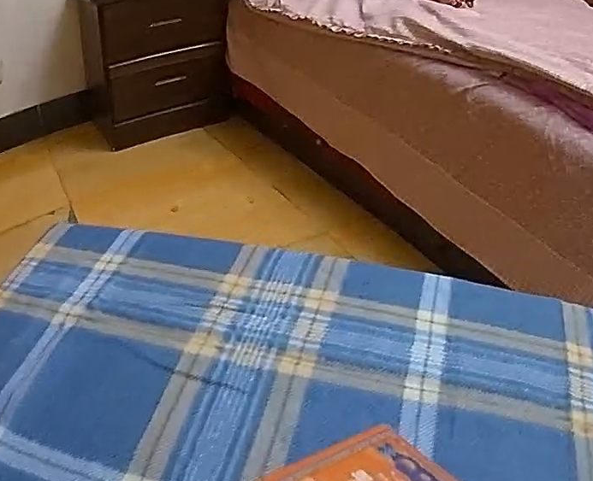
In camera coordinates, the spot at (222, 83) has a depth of 1.7 m.
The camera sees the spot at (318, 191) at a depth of 1.4 m.
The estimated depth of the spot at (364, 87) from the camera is 1.1 m.
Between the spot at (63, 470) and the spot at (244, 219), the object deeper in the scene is the spot at (244, 219).
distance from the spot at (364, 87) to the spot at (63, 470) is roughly 1.1 m
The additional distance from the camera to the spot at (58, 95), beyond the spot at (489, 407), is 1.5 m.
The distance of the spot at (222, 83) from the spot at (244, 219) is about 0.6 m.
